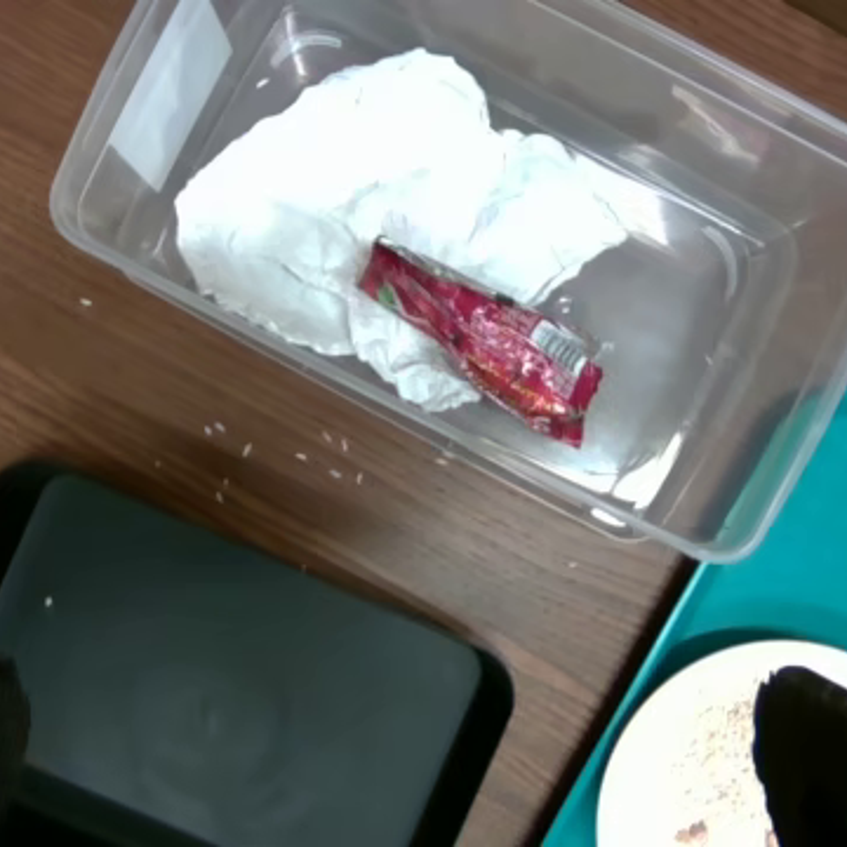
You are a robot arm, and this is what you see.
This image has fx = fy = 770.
**What's the fingertip-to-target distance if the target is the plate at (667,754)? [centimeters] Return JSON.**
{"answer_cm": 35.5}

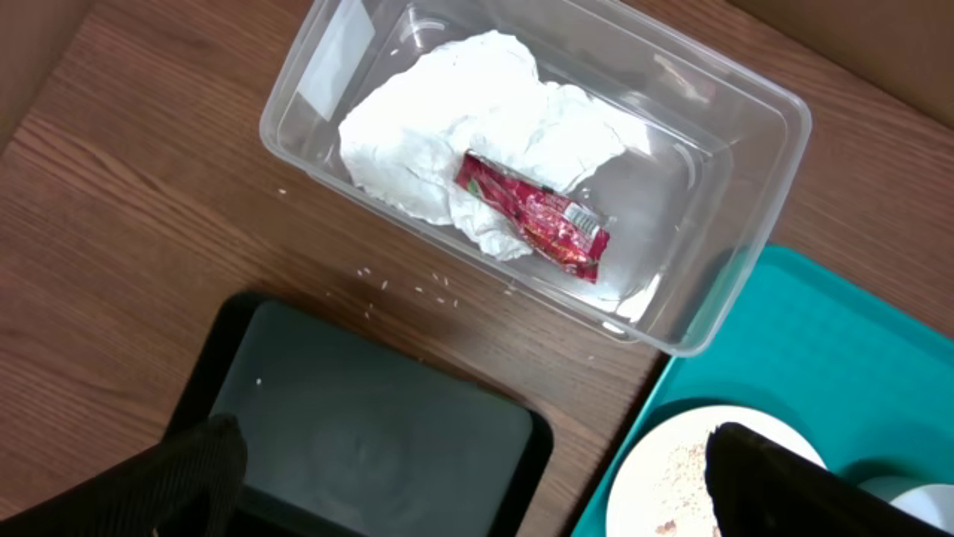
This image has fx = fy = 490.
**What's the fingertip-to-target distance if the target is the plate at (690,422)? [centimeters] Return JSON.**
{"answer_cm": 35.6}

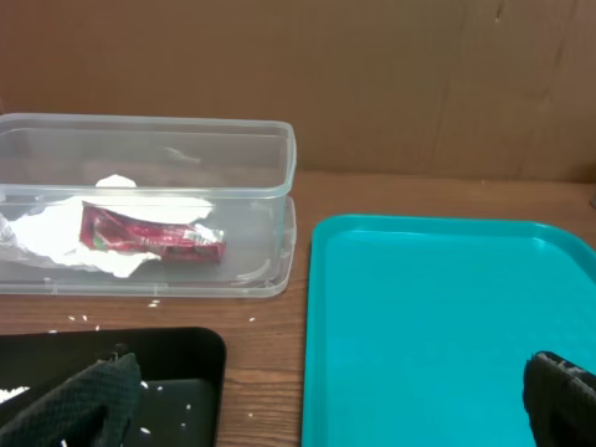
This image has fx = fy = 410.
**What's the fingertip-to-target distance if the target is the black tray at (5,361)? [centimeters] Return JSON.**
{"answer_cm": 27.2}

